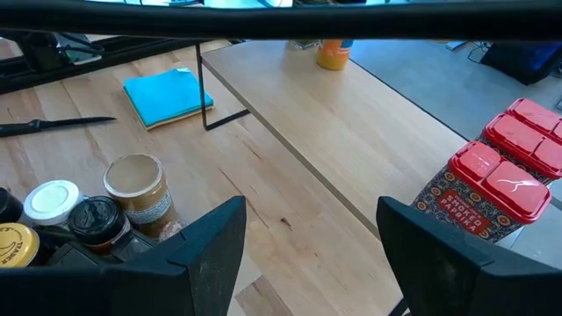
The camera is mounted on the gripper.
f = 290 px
Q1. Measuring the gap starting at the tan-lidded jar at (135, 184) and ending at the gripper, which direction would the ruler point, from the camera's view, right or left?
A) left
B) right
A1. B

Q2. In an image editor, if I drag the tan-lidded jar horizontally until it overlaps the gripper, which direction, left or right, do I drag?
A) right
B) left
A2. A

